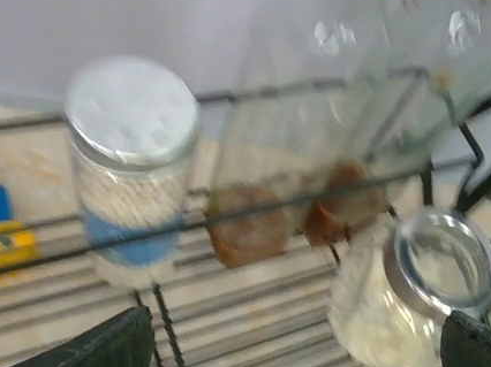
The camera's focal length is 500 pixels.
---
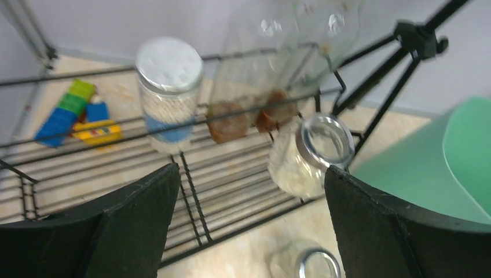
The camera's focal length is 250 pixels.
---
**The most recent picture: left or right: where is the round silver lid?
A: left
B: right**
A: left

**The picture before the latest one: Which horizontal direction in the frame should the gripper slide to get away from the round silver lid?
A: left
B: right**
B: right

